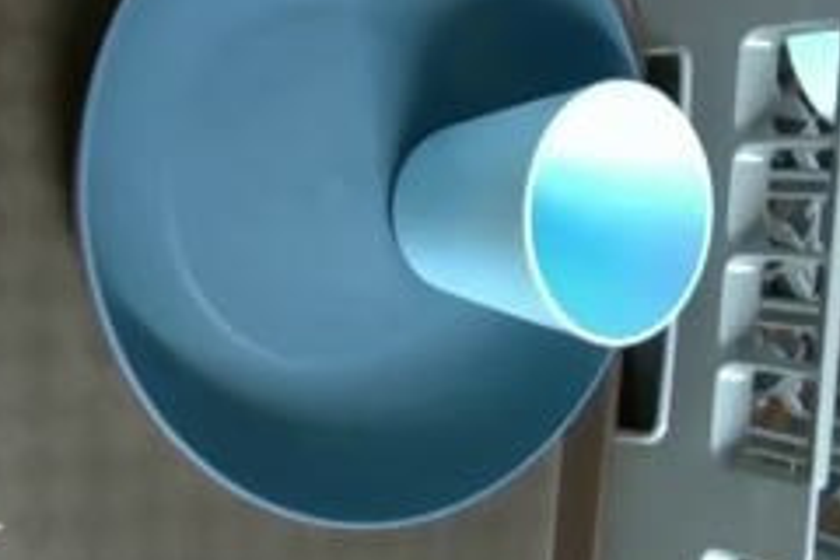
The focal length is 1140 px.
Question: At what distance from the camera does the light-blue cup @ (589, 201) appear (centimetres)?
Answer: around 36.6 cm

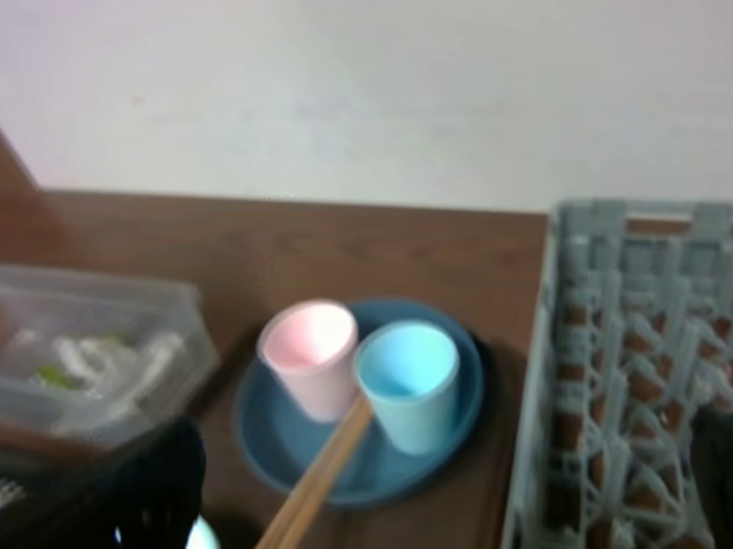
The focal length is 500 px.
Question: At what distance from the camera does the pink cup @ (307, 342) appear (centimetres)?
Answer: around 42.7 cm

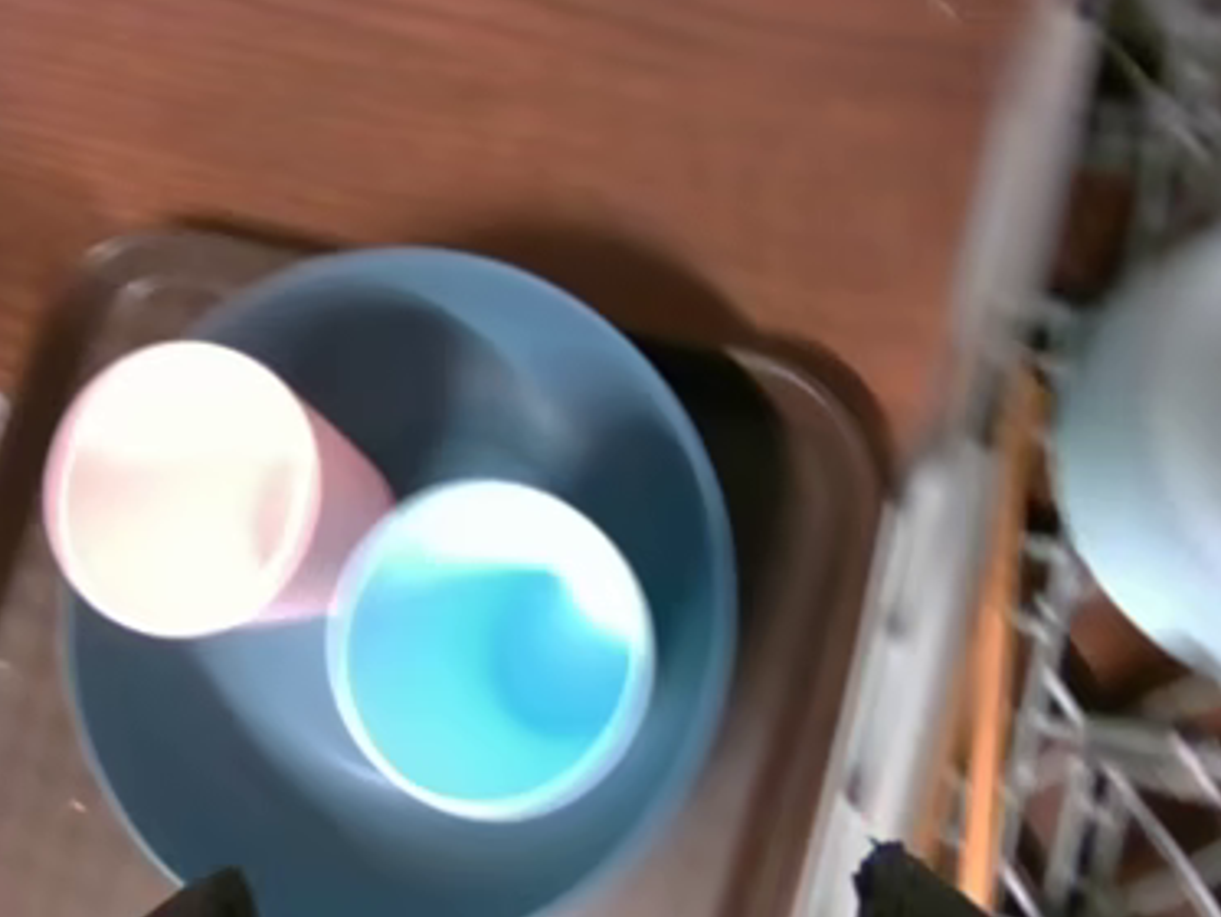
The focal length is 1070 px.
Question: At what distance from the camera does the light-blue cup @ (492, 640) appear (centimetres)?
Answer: around 32.1 cm

